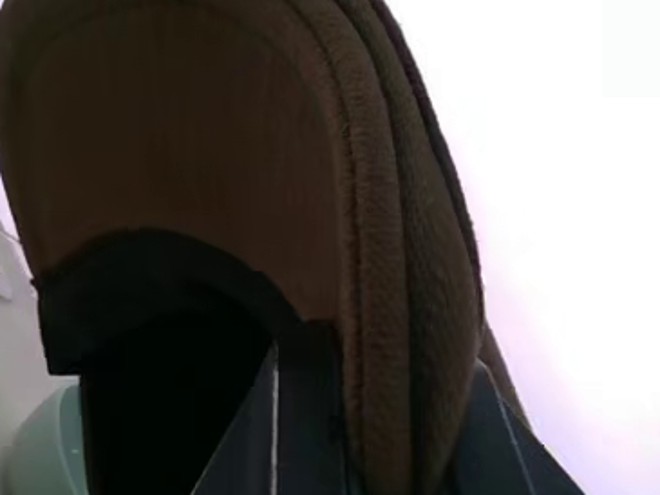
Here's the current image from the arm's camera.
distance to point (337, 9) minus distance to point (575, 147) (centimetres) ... -67.1
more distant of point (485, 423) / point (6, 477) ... point (6, 477)
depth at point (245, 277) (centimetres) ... 11.9
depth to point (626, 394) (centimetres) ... 80.1
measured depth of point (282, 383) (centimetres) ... 6.8
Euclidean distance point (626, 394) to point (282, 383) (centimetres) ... 81.4
